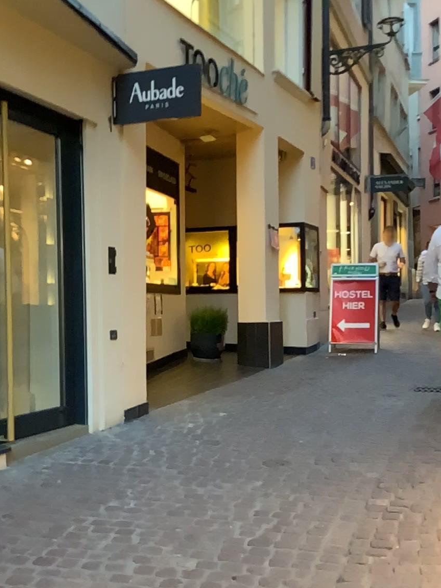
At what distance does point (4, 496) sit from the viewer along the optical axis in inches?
173

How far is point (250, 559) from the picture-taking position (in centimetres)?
350

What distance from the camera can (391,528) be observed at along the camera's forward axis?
3.84m

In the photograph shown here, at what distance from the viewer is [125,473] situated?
4885 mm
